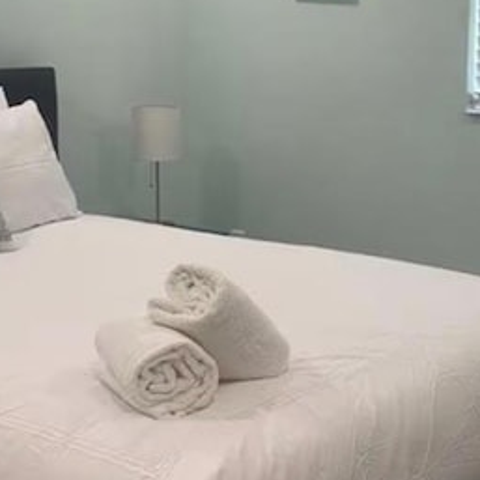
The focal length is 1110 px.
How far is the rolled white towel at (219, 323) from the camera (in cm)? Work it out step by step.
Endpoints: (167, 274), (281, 374)
Real span ~ 29.3 cm
Span in the image = sqrt((281 - 167)**2 + (374 - 274)**2) = 152 px
Distance = focal length * real span / span in the image = 1110 * 29.3 / 152 = 214.0 cm
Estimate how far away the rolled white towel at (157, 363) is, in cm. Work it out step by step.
Endpoints: (96, 367), (217, 367)
Real span ~ 22.2 cm
Span in the image = 217 - 96 = 121 px
Distance = focal length * real span / span in the image = 1110 * 22.2 / 121 = 203.7 cm
